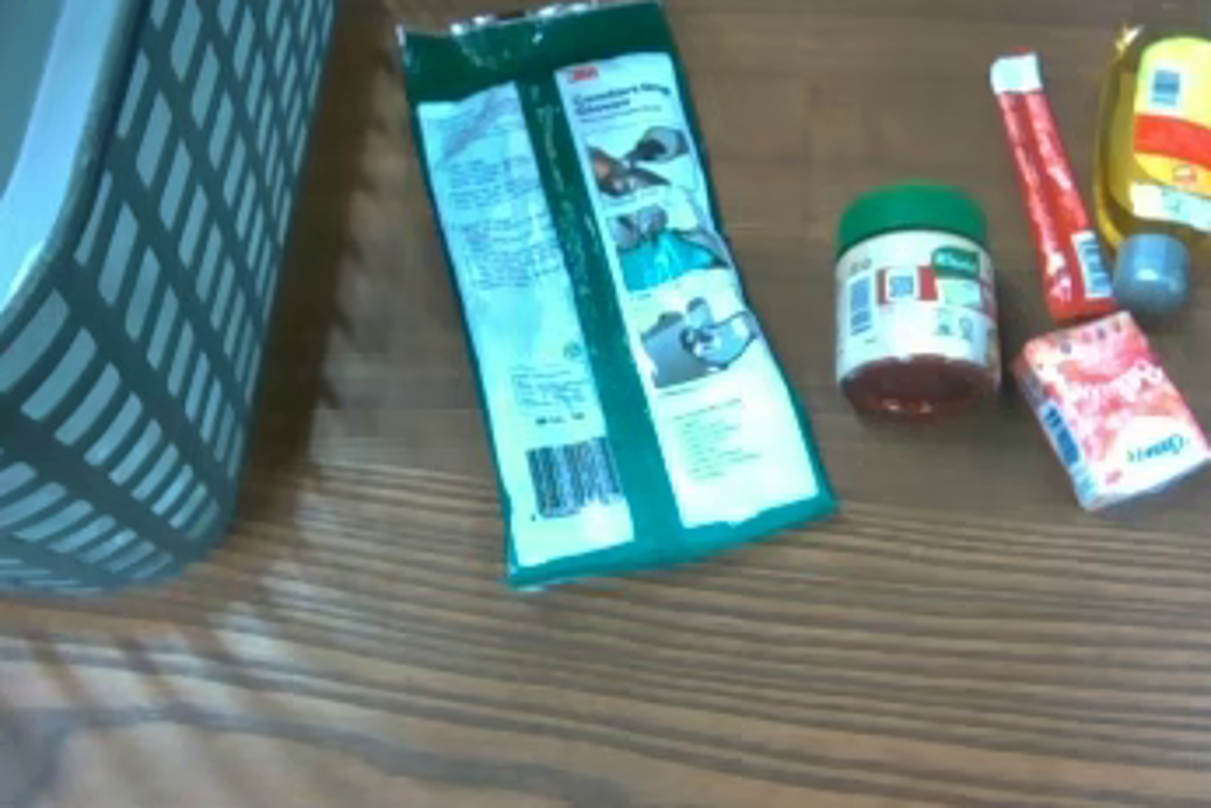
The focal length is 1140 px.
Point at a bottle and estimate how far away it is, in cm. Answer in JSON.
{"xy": [1170, 82], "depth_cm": 54.0}
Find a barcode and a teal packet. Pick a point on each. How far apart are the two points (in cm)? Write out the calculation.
Barcode: pixel (572, 470), depth ≈ 47.4 cm
Teal packet: pixel (642, 410), depth ≈ 48.8 cm
Offset in the image plane ≈ 3.8 cm
Depth offset = 48.8 - 47.4 = 1.4 cm
Total distance = √(offset in the image plane² + depth offset²) = √(3.8² + 1.4²) = 4.0 cm
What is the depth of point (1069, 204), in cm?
54.5
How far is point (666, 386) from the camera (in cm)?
49.2
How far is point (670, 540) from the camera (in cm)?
46.4
